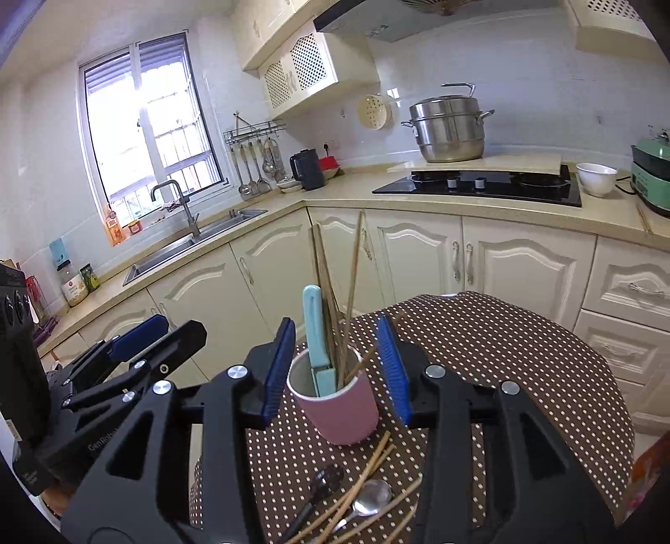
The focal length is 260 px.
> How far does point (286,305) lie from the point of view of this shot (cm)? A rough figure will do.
Approximately 131 cm
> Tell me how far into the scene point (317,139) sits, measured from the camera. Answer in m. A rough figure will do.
Approximately 1.84 m
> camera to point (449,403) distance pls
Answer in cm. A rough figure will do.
Approximately 6 cm
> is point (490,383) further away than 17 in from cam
No
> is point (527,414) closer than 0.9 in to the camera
No
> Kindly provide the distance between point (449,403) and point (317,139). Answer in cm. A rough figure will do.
Approximately 202 cm
